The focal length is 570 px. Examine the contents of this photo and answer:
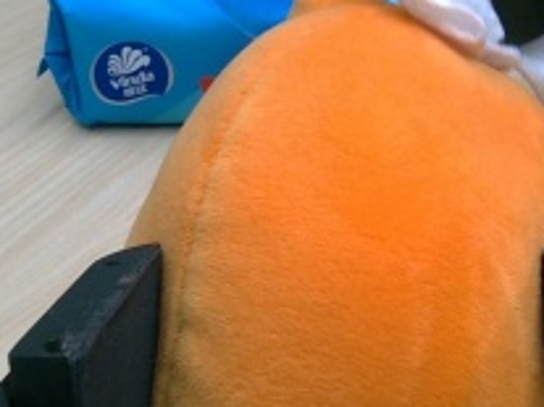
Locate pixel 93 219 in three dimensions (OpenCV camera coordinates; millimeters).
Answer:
(-73, 7, 237)

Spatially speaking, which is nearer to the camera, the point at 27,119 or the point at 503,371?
the point at 503,371

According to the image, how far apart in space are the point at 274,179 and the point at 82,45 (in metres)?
0.201

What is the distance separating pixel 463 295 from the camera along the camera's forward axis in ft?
0.269

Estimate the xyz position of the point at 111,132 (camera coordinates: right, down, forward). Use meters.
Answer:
(-0.078, -0.034, 0.286)

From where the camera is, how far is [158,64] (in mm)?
261

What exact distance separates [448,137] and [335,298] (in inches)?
1.35

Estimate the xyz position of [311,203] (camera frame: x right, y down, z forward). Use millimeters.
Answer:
(6, 0, 85)

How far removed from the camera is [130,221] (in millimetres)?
237

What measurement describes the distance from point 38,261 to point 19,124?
100 millimetres

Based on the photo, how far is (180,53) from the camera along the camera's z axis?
25.9cm

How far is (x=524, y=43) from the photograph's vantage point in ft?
0.450

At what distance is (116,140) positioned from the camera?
0.923 feet

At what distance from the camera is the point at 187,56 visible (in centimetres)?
25.9

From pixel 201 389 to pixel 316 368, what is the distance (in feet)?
0.054

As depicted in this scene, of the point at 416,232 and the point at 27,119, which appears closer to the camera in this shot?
the point at 416,232

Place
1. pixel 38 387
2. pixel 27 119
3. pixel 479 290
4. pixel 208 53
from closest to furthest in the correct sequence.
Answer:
pixel 38 387
pixel 479 290
pixel 208 53
pixel 27 119

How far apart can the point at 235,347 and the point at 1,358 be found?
137 mm

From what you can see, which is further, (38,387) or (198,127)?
(198,127)

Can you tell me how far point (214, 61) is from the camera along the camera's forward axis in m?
0.261

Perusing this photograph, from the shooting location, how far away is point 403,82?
98 millimetres

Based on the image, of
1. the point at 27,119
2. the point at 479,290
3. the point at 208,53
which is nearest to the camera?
the point at 479,290
